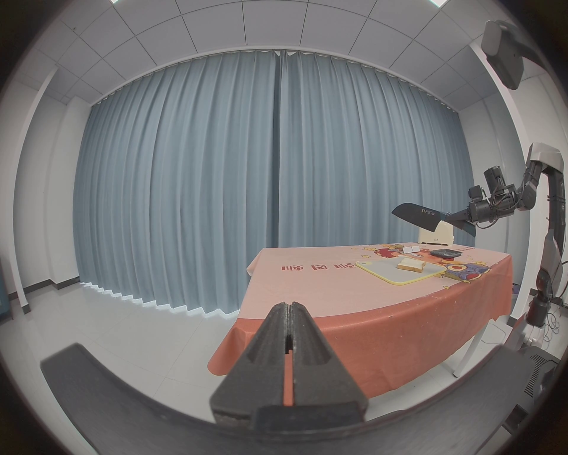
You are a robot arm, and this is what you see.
<question>Tell me how far into the scene pixel x=246, y=214 sits, measured from the camera.</question>
<answer>roughly 123.4 centimetres</answer>
<question>Estimate the real-world distance between pixel x=234, y=138 and pixel x=246, y=214.</question>
<answer>roughly 68.8 centimetres</answer>
<question>Checking: how far is pixel x=152, y=241 from my camera right now?</question>
<answer>roughly 119.5 centimetres</answer>
<question>Tell me the distance from the viewpoint to pixel x=234, y=138.</question>
<answer>roughly 119.4 centimetres</answer>
<question>What's the straight distance from pixel x=152, y=241 over to pixel x=234, y=317?</question>
<answer>roughly 106.8 centimetres</answer>
<question>Less than 80 centimetres from the camera: is that where pixel x=362, y=187 is? (yes/no)</question>
<answer>no</answer>
<question>Pixel x=178, y=112 and pixel x=362, y=187: distance?</question>
<answer>roughly 195.7 centimetres</answer>
